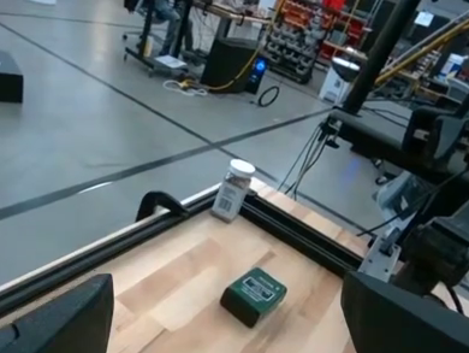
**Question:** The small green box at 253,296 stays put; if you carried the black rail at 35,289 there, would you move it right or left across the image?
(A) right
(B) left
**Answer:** A

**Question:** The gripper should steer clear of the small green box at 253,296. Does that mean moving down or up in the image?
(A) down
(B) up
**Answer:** B

